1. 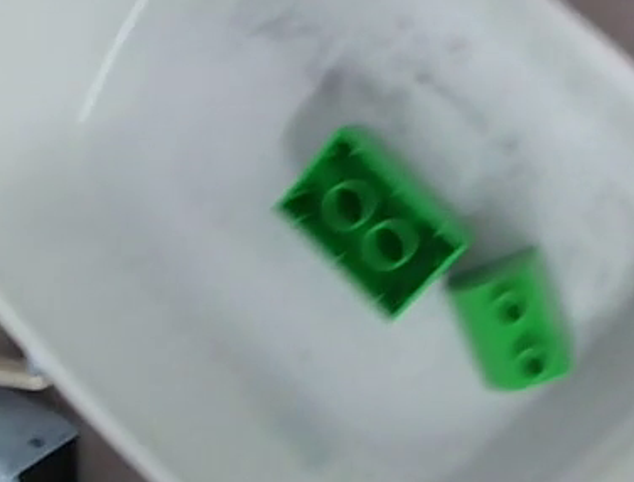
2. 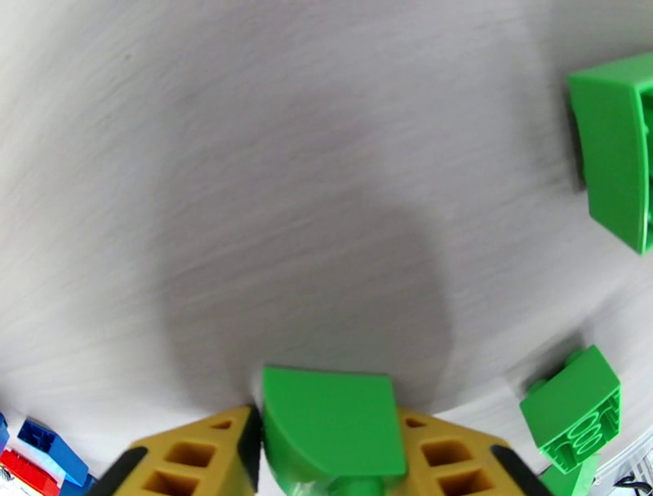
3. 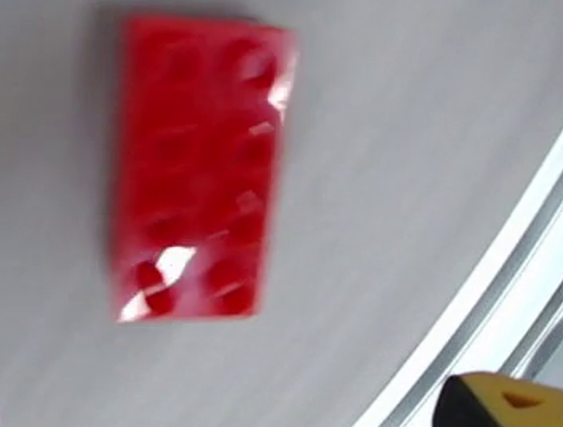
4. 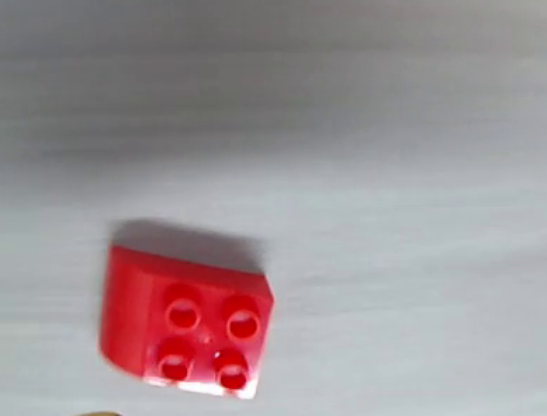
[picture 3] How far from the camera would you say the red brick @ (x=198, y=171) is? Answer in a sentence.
The red brick @ (x=198, y=171) appears at a camera distance of 4.9 inches.
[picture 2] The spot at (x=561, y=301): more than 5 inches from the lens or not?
No.
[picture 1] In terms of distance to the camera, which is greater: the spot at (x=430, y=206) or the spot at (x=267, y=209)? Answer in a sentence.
Depth comparison of the spot at (x=430, y=206) and the spot at (x=267, y=209): the farther is the spot at (x=267, y=209).
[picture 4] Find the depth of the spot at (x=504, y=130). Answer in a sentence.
The depth at the spot at (x=504, y=130) is 7.0 inches.
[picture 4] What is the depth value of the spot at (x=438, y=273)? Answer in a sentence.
The photo places the spot at (x=438, y=273) at a depth of 7.2 inches.
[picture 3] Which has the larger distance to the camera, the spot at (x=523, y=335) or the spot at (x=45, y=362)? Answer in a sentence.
Between the spot at (x=523, y=335) and the spot at (x=45, y=362), the greater distance from the camera belongs to the spot at (x=523, y=335).
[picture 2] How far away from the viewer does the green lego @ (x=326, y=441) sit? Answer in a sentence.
The distance between the camera and the green lego @ (x=326, y=441) comes out to 2.4 inches.
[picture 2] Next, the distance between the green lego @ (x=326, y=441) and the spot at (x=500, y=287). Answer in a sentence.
distance from the green lego @ (x=326, y=441) to the spot at (x=500, y=287) is roughly 1.9 inches
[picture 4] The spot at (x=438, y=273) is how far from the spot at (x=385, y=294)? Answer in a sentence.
The Euclidean distance from the spot at (x=385, y=294) to the spot at (x=438, y=273) measures 0.7 inches.
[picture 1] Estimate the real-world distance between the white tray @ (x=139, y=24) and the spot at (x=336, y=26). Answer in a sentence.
From the white tray @ (x=139, y=24) to the spot at (x=336, y=26) it is 2.8 inches.
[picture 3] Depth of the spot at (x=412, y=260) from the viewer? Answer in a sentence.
From the lens, the spot at (x=412, y=260) is about 6.9 inches away.
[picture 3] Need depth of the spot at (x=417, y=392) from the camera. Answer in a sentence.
The camera is separated from the spot at (x=417, y=392) by 7.7 inches.
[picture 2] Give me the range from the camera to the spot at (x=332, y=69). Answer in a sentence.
The depth at the spot at (x=332, y=69) is 1.9 inches.
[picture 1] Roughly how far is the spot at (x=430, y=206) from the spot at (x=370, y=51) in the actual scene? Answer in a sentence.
The estimated distance from the spot at (x=370, y=51) to the spot at (x=430, y=206) is 2.1 inches.
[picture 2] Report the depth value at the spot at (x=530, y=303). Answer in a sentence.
The spot at (x=530, y=303) appears at a camera distance of 2.8 inches.
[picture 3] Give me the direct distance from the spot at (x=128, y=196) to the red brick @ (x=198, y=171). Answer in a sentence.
The segment joining the spot at (x=128, y=196) and the red brick @ (x=198, y=171) has a length of 0.5 inches.
